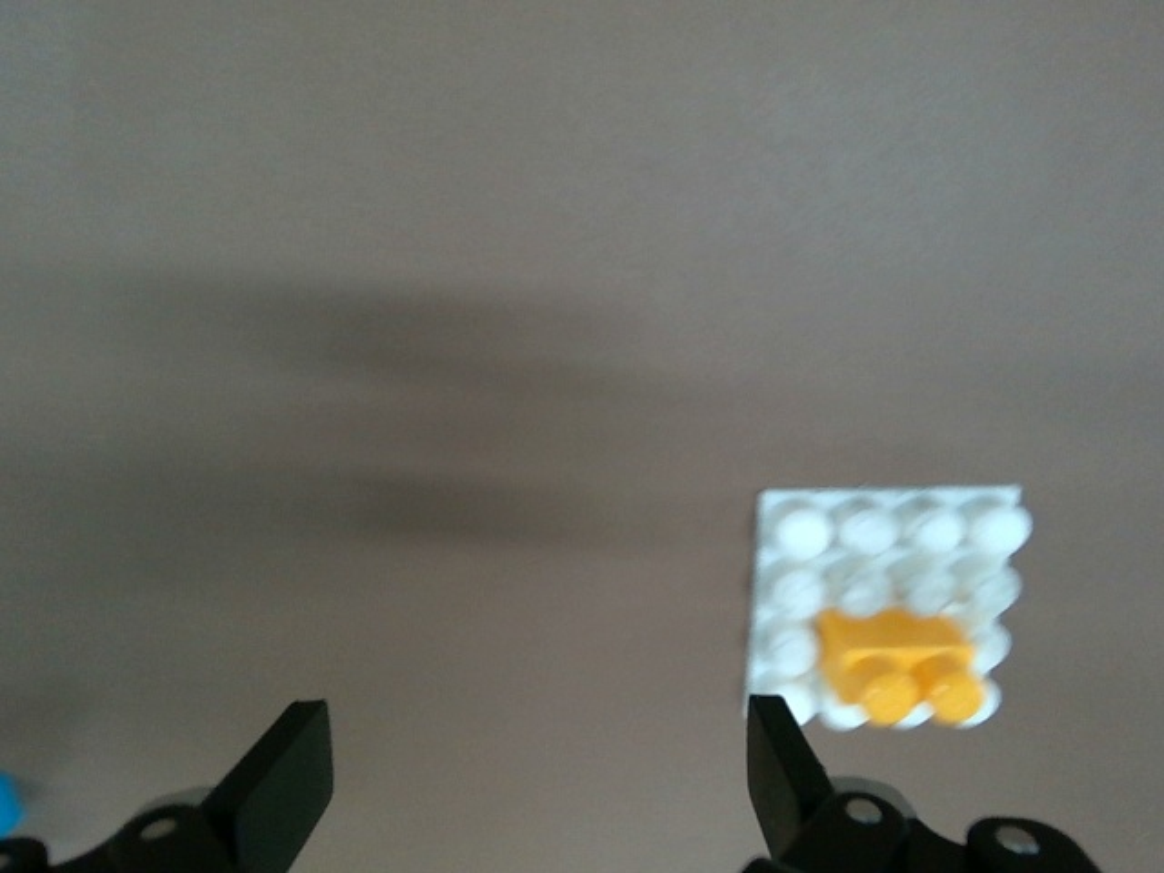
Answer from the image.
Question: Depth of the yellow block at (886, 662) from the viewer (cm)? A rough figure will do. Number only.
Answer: 32

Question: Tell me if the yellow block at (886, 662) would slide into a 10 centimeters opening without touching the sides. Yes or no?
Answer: Yes

